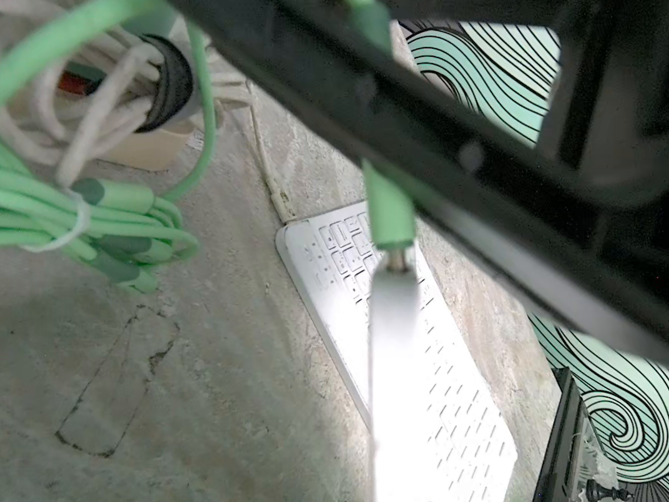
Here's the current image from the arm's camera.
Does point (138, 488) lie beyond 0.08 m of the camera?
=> yep
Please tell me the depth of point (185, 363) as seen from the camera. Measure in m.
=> 0.184 m
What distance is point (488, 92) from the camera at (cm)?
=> 55.8 cm
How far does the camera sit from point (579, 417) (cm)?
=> 50.8 cm
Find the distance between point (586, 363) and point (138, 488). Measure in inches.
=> 22.9 in
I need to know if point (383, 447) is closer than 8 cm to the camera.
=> yep
